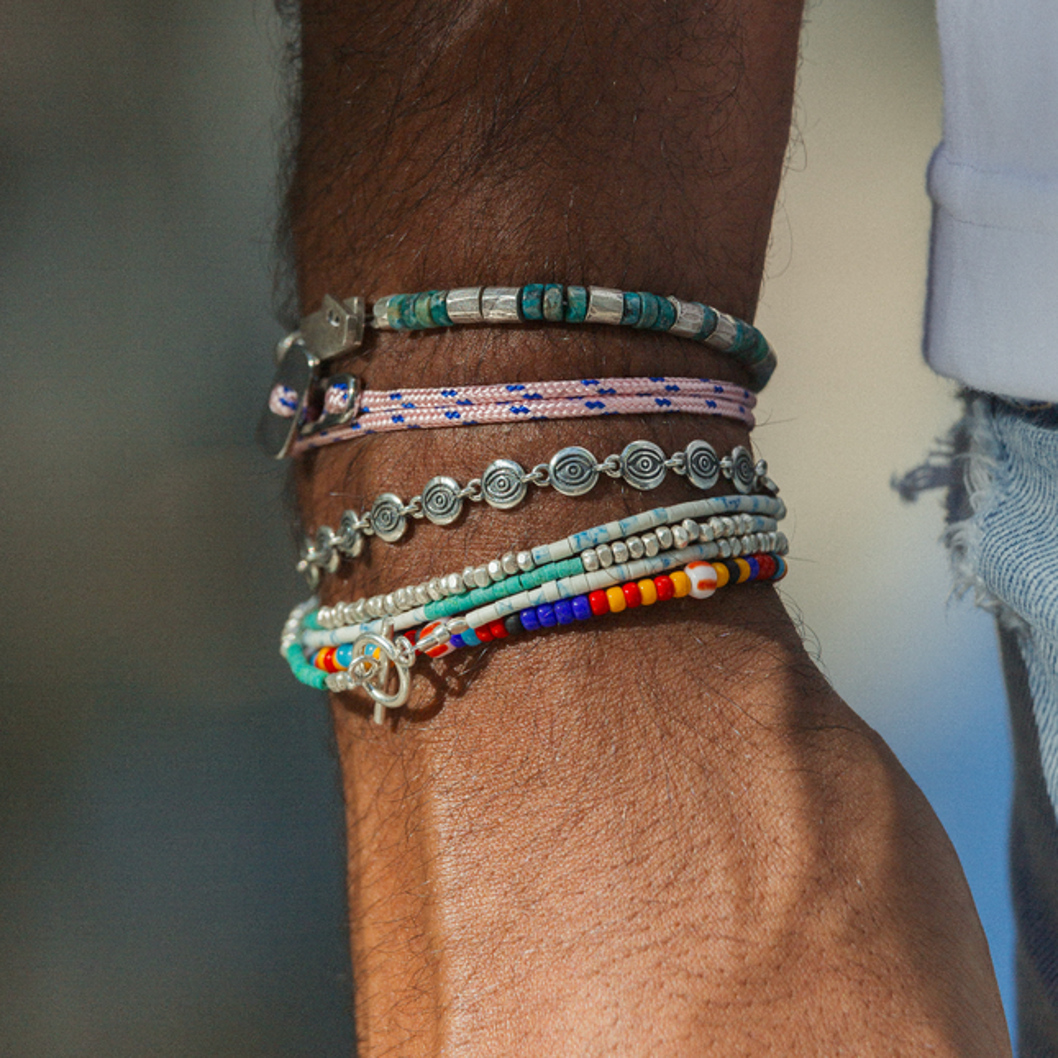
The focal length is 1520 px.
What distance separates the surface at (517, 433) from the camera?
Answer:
It's 196mm away.
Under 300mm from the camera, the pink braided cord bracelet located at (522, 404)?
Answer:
yes
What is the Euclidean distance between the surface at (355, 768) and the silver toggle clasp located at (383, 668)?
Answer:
That's roughly 19mm.
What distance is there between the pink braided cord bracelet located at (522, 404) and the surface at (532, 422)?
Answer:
Roughly 3mm in a straight line.
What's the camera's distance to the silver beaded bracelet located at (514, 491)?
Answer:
Depth: 194mm.
